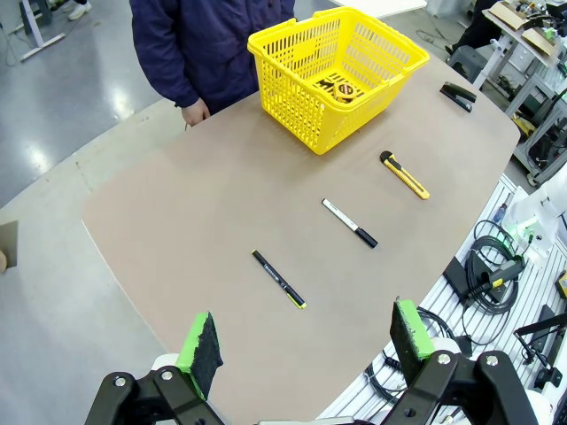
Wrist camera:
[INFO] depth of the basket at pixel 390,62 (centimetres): 70.1
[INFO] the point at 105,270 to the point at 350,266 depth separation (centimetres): 76.8
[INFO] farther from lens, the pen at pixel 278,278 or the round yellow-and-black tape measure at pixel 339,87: round yellow-and-black tape measure
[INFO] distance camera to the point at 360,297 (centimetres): 55.4
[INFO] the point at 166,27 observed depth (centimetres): 62.0
